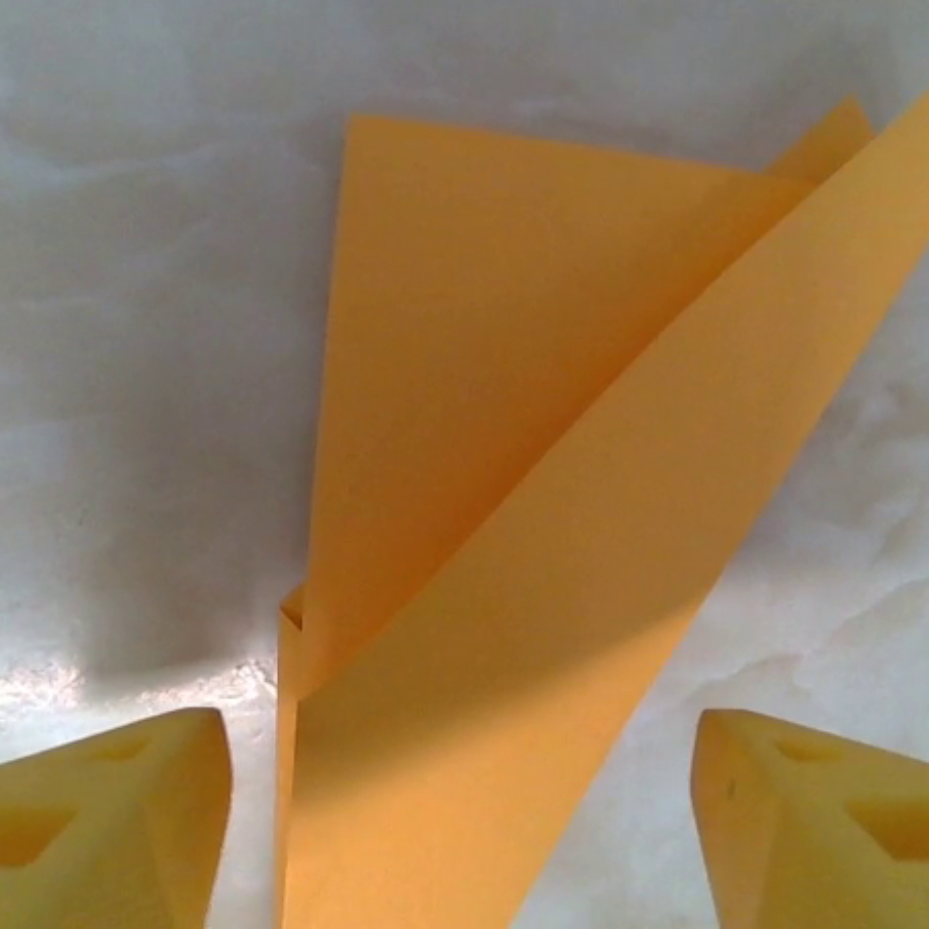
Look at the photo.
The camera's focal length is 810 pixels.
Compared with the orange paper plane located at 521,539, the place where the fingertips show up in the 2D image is lower.
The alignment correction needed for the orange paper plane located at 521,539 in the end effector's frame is 0.6 cm to the right and 2.4 cm up.
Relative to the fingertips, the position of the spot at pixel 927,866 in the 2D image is lower.
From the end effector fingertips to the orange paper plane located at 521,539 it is 2.6 cm.
